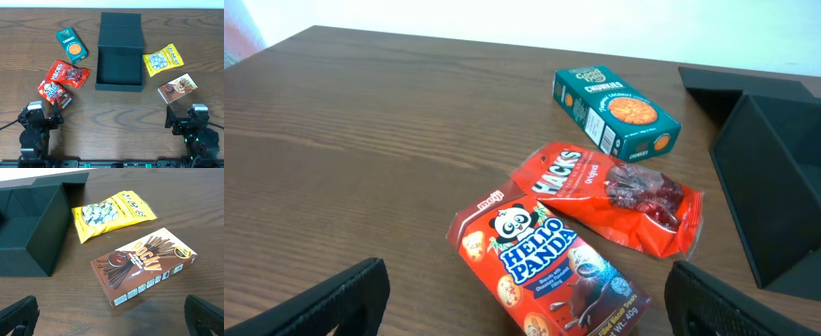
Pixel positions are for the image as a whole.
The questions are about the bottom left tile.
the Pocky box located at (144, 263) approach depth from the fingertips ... 0.129 meters
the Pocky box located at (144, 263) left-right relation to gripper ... right
